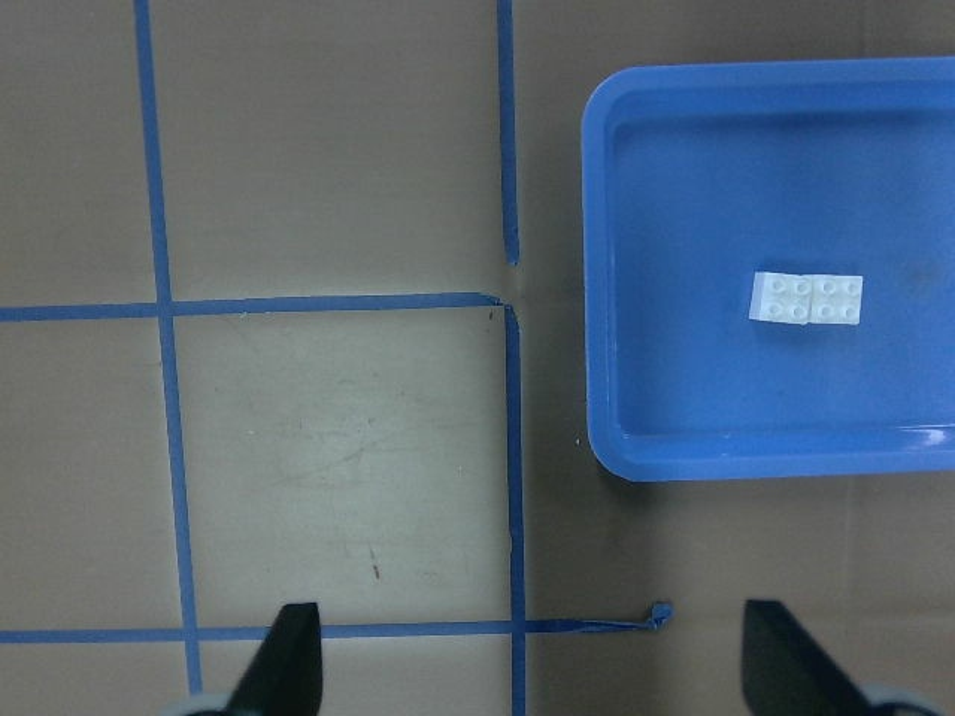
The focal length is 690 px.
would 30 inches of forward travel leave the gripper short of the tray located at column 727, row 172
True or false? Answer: False.
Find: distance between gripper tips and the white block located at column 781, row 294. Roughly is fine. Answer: 14 inches.
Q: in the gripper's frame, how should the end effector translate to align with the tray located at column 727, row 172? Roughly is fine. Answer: Right 6 inches; up 6 inches.
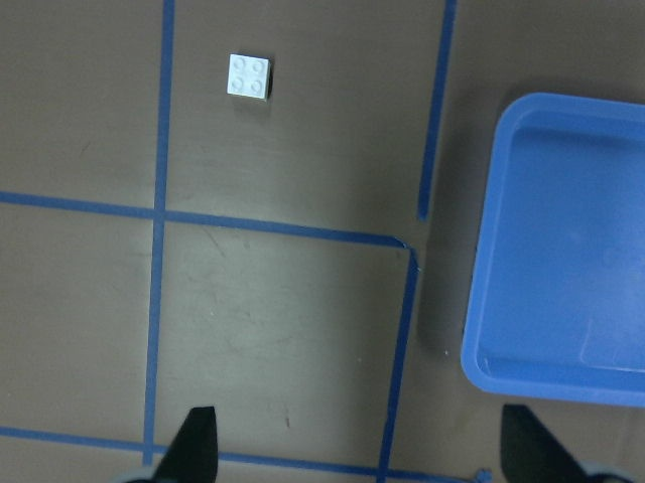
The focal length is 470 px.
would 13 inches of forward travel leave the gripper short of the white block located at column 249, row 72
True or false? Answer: False.
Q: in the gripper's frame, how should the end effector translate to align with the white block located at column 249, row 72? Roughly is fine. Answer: Left 3 inches; up 7 inches.
